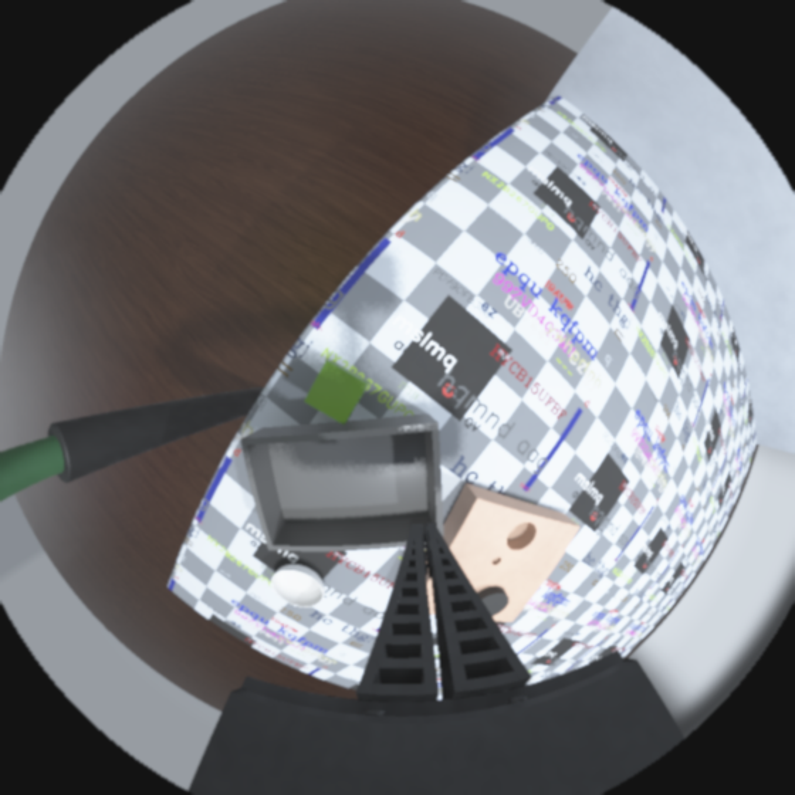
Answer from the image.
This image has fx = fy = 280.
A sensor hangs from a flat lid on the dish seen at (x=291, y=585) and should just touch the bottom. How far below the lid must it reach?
approximately 0.015 metres
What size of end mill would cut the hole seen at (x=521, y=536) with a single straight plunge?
approximately 0.028 metres
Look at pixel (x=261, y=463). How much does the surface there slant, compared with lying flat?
approximately 90°
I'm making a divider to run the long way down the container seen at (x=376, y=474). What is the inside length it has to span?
approximately 0.123 metres
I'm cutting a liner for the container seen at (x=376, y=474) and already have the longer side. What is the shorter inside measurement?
approximately 0.080 metres
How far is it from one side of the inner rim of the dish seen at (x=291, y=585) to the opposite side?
approximately 0.048 metres
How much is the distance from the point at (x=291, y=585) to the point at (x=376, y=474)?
approximately 0.153 metres
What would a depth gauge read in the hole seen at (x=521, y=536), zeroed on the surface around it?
approximately 0.016 metres
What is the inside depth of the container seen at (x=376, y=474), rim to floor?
approximately 0.034 metres
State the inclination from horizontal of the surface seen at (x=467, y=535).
approximately 1°
